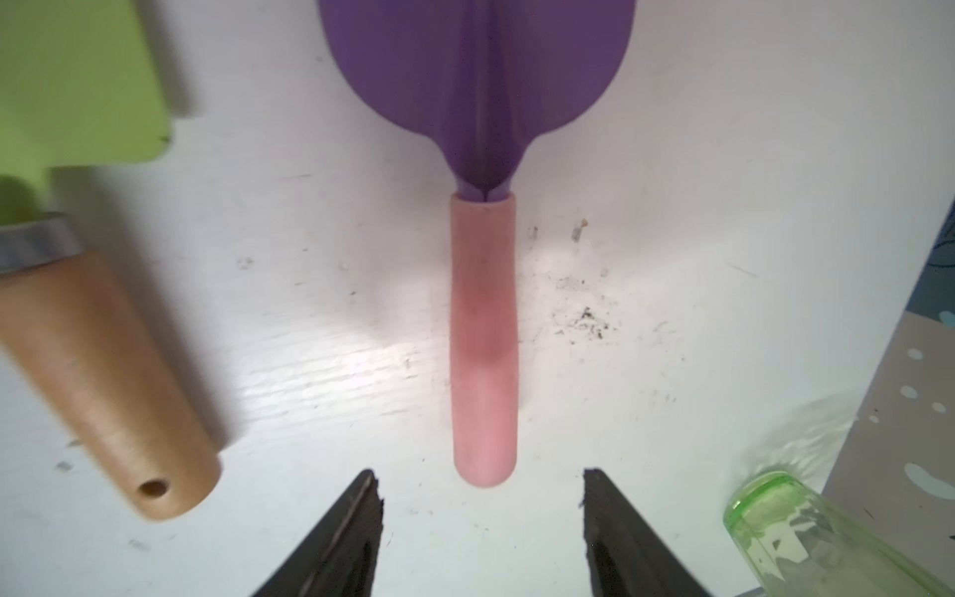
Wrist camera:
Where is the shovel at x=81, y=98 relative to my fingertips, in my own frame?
8.3 centimetres left, then 9.1 centimetres up, then 1.5 centimetres forward
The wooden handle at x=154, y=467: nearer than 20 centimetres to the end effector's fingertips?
yes
